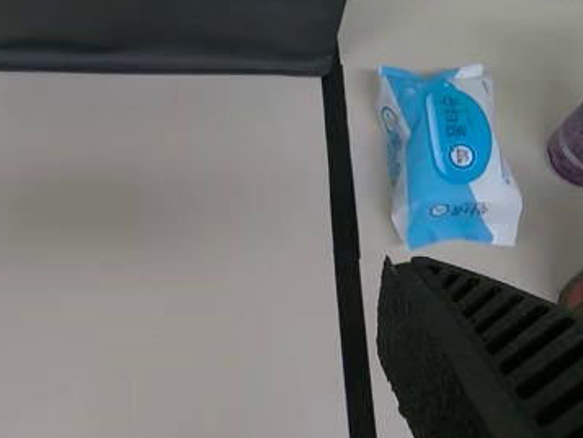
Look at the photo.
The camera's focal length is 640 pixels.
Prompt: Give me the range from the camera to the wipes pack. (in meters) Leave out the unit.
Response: 0.440

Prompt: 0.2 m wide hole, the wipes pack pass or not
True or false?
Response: true

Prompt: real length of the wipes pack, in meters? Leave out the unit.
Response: 0.126

